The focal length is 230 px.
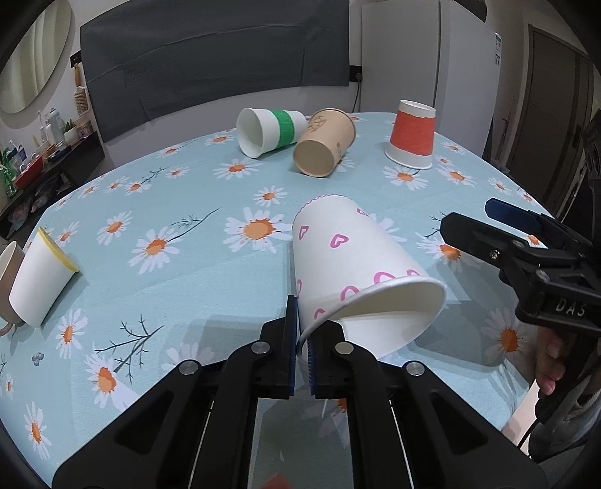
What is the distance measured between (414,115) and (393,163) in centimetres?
8.1

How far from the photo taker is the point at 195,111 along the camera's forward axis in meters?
0.769

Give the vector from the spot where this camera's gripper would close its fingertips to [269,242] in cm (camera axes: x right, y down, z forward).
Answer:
(-2.5, -3.7, 6.5)

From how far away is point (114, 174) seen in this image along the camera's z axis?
0.347 metres

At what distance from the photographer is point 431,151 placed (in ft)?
0.926

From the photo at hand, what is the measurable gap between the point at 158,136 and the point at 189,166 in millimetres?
704

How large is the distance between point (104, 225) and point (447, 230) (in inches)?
14.27

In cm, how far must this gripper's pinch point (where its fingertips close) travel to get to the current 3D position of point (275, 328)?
4.2

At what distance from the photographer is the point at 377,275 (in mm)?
85

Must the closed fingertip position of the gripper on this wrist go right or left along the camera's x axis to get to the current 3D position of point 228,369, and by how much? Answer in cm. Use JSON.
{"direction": "left", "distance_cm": 2.2}

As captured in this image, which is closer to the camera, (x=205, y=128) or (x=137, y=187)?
(x=137, y=187)

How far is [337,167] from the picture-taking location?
0.290m

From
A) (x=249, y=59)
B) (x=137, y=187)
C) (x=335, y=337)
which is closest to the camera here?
(x=335, y=337)

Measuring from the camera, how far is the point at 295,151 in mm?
253

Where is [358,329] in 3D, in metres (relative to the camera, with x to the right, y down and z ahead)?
(0.037, 0.051, 0.133)

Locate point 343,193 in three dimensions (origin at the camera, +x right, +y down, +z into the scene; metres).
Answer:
(0.048, -0.057, 0.245)

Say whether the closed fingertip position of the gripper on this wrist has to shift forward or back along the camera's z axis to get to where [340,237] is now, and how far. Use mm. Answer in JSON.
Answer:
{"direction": "back", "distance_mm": 23}

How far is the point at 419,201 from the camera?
23.6 cm

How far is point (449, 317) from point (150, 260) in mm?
255

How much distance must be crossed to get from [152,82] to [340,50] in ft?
2.729

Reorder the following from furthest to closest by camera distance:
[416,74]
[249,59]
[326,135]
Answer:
[249,59]
[416,74]
[326,135]

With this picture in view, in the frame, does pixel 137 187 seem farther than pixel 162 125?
No

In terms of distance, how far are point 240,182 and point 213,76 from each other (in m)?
0.780

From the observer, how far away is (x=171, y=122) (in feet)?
2.482

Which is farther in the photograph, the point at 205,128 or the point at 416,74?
the point at 205,128

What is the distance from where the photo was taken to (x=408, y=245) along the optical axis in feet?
0.619

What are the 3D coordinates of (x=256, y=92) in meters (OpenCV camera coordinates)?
(-0.181, -0.647, 0.810)
